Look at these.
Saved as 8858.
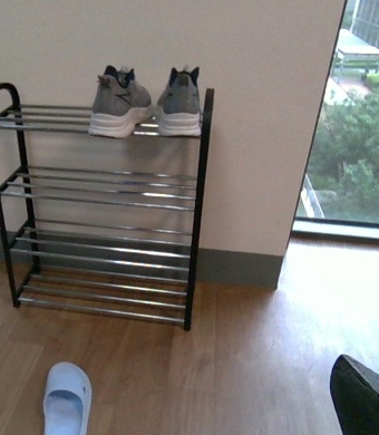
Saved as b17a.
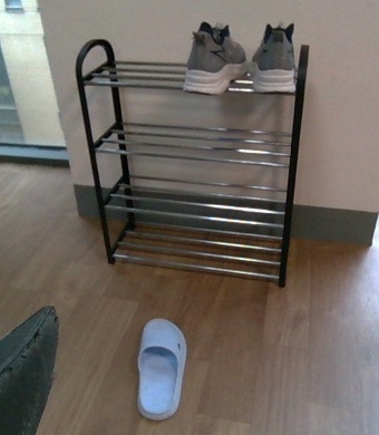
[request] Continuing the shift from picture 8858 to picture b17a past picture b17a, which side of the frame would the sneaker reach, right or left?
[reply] right
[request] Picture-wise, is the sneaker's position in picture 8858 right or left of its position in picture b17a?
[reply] left
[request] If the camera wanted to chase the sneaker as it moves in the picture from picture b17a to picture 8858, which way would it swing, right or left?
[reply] left
